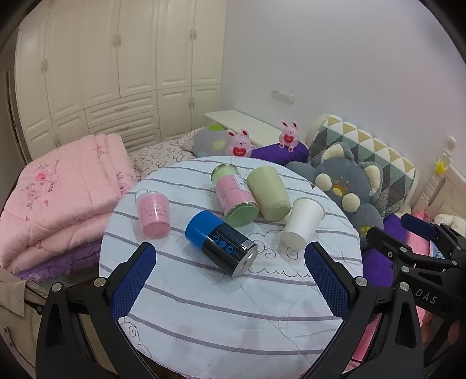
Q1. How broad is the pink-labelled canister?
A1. 6.2 cm.

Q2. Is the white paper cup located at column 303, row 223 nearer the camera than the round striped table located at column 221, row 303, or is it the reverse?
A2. The round striped table.

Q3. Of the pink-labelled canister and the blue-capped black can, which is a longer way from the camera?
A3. The pink-labelled canister.

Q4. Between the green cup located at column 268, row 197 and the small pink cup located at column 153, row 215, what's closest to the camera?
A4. The small pink cup.

